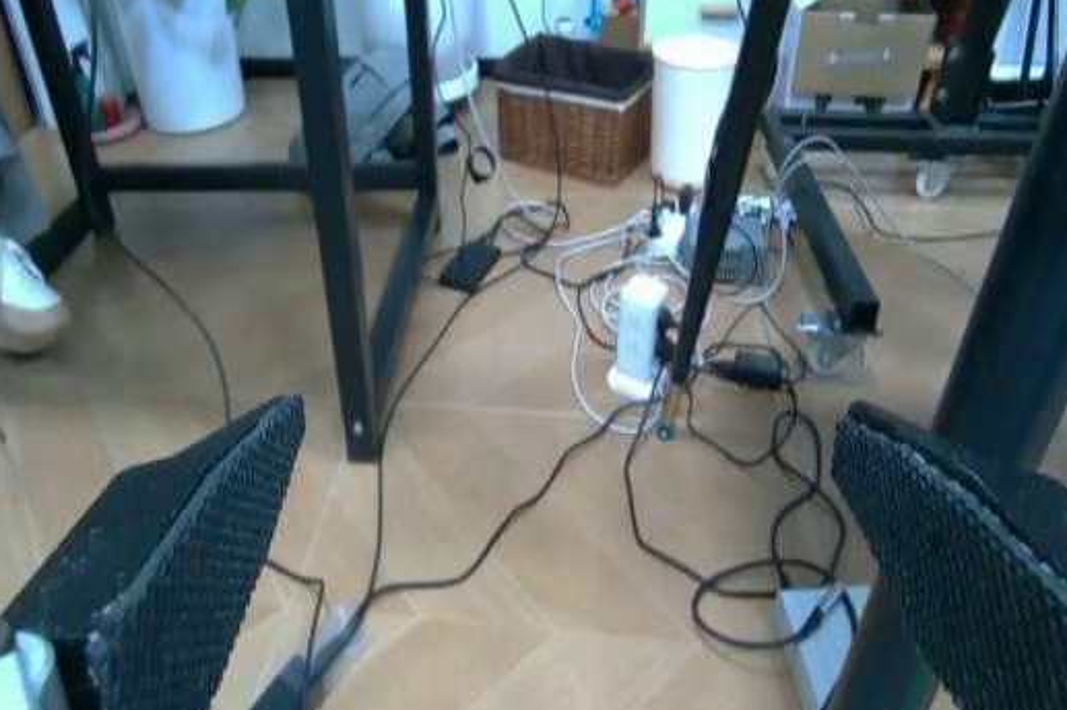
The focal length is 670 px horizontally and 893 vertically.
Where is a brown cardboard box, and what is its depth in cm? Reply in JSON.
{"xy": [865, 40], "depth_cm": 192.1}
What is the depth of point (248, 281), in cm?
158.5
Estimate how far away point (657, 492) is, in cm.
112.8
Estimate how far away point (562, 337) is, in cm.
143.0
